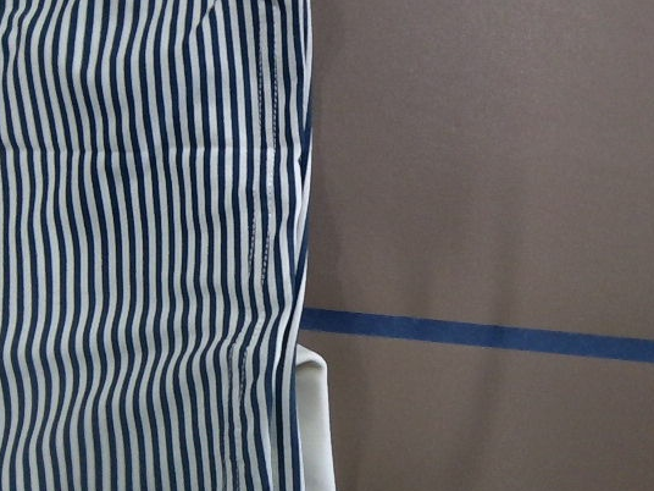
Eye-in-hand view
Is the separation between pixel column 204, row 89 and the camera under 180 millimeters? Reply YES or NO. NO
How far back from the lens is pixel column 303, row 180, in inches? Roughly 9.5 inches from the viewpoint.
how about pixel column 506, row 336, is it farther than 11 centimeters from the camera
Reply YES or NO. YES
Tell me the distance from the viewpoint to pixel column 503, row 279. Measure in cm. It's roughly 24.4 centimeters from the lens.
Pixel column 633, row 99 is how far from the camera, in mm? 244 millimeters from the camera.
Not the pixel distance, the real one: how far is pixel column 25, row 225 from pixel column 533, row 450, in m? Approximately 0.241 meters.
